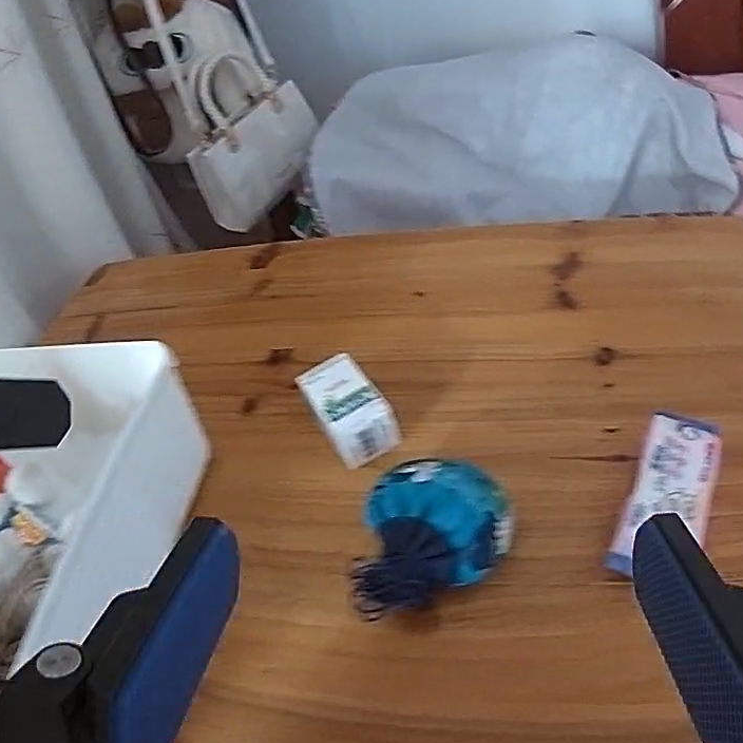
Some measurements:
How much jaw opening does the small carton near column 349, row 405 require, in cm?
My estimate is 3.8 cm.
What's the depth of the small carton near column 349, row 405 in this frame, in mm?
The camera is 367 mm from the small carton near column 349, row 405.
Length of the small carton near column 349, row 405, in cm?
Best guess, 6.8 cm.
